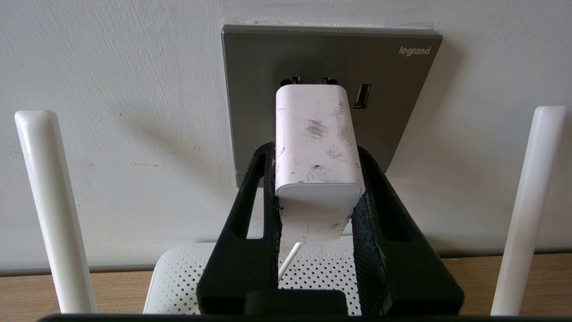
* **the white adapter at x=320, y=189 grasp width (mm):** 29
